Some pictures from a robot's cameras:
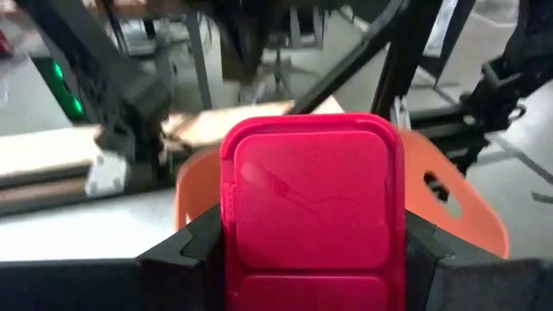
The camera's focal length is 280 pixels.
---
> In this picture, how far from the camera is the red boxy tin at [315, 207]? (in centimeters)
7.1 cm.
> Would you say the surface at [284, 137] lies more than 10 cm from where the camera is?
Nope.
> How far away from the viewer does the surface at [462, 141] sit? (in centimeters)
51.9 cm.
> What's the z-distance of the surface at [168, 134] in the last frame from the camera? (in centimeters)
50.2 cm.
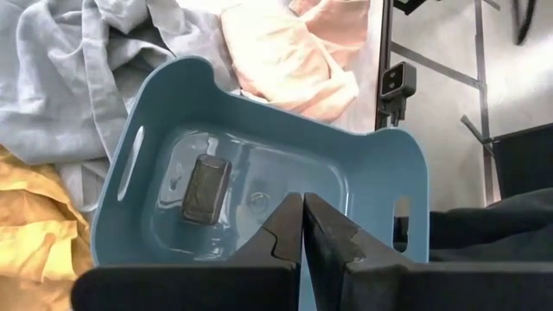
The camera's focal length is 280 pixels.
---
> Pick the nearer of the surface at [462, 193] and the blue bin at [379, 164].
The blue bin at [379, 164].
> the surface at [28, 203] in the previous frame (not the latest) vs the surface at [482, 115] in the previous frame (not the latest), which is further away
The surface at [482, 115] in the previous frame (not the latest).
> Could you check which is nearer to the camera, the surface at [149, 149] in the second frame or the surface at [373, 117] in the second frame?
The surface at [149, 149] in the second frame.
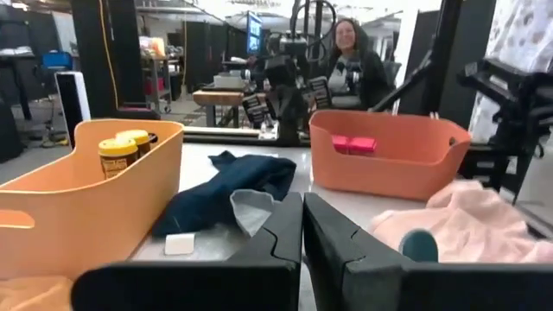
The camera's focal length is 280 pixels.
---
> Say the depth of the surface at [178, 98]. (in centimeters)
506.2 cm.
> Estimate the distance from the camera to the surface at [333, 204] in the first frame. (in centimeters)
7.1 cm.
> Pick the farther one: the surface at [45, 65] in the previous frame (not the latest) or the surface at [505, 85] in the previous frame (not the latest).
The surface at [505, 85] in the previous frame (not the latest).
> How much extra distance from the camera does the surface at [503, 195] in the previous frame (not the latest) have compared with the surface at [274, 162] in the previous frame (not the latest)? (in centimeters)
130.4 cm.
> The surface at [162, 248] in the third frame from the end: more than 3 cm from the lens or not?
Yep.
